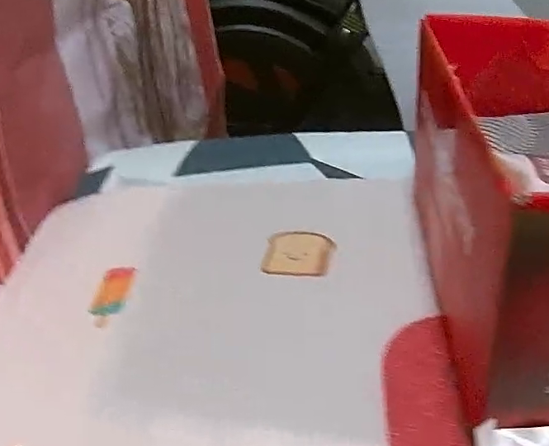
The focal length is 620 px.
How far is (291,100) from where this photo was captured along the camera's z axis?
3.226 ft

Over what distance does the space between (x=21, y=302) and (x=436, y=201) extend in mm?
266

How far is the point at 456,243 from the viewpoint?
0.271m

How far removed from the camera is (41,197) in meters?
0.459

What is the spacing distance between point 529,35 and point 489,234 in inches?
8.39

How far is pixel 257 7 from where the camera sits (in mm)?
915

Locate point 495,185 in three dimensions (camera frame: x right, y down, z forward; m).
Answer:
(0.073, -0.014, 0.199)

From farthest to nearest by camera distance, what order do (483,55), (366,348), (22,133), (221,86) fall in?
1. (221,86)
2. (22,133)
3. (483,55)
4. (366,348)

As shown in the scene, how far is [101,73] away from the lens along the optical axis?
549mm

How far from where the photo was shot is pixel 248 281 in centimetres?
36.5

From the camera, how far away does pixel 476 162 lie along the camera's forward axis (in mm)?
225

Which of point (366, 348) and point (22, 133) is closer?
point (366, 348)

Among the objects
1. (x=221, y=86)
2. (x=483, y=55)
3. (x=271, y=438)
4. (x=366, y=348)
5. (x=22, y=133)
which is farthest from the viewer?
(x=221, y=86)

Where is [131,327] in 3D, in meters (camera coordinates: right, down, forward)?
(-0.083, 0.056, 0.345)

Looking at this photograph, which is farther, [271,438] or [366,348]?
[366,348]

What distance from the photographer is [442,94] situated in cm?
29.2

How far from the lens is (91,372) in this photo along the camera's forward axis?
318mm

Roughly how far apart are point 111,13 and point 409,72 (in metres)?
0.447

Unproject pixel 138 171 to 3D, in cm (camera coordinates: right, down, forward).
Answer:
(-11.5, -4.5, 51.3)

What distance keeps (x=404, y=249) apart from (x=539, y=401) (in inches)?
6.44

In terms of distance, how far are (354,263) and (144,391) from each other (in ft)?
0.477

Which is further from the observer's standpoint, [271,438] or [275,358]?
[275,358]

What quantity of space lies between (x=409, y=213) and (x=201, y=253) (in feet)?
0.457
